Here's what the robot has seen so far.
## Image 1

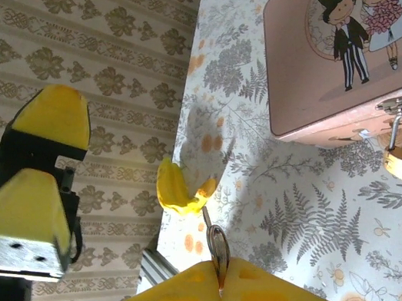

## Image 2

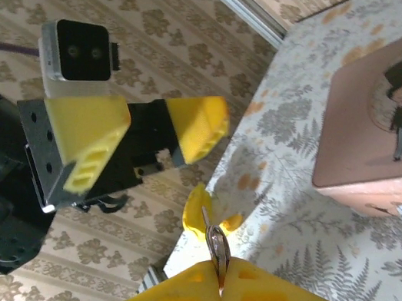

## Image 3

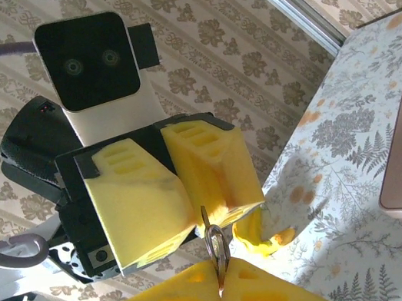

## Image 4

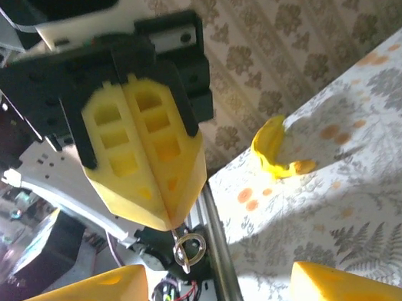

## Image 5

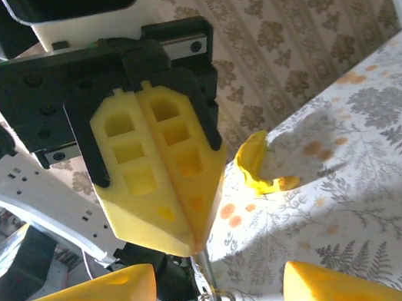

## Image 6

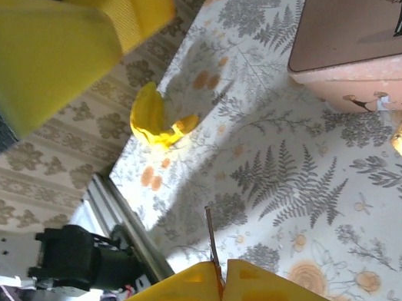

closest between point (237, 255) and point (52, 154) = point (237, 255)
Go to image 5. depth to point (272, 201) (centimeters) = 52.7
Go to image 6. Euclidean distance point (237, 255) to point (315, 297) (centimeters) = 30.1
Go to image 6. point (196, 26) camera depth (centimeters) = 64.4
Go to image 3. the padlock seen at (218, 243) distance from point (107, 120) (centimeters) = 10.7
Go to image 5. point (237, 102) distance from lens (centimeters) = 74.4
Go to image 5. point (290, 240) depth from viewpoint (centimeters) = 44.3
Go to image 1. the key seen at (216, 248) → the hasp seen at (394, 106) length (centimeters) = 21.7
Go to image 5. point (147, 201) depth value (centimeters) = 10.4
